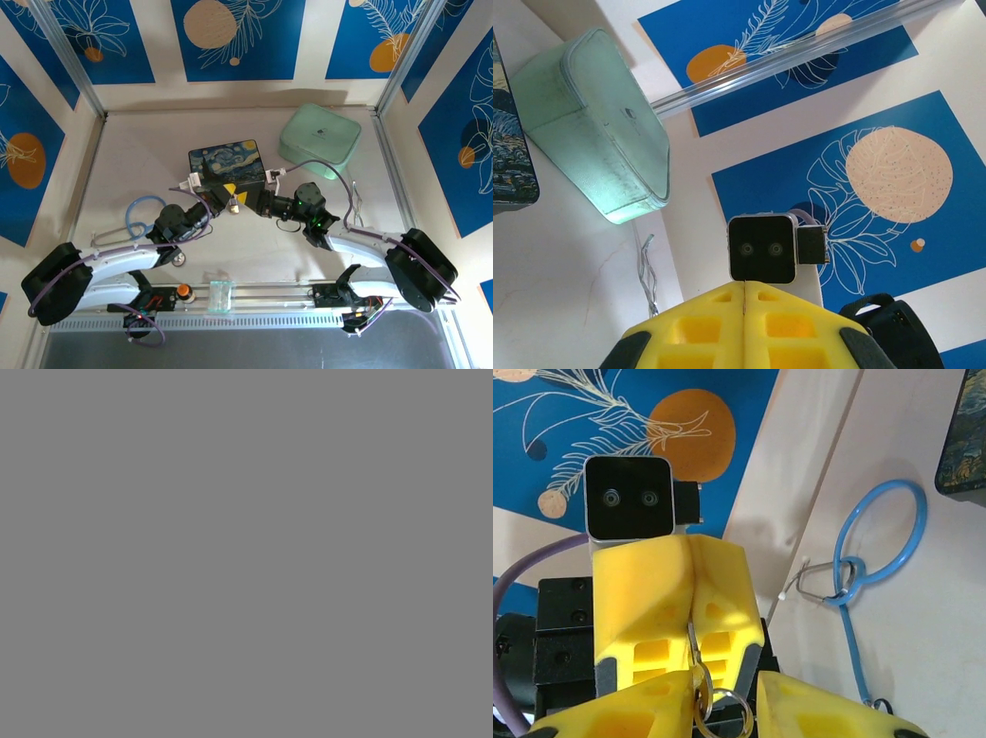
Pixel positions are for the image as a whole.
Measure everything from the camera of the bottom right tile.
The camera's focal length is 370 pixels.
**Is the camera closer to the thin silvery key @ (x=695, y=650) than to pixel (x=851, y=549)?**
yep

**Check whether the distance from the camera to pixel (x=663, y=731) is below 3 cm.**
nope

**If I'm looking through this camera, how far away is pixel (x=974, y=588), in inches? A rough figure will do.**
12 in

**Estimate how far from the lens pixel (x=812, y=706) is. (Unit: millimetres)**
73 mm

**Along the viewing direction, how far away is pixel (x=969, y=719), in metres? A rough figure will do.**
0.27 m

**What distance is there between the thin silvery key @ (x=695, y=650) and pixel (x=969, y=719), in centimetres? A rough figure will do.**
26 cm

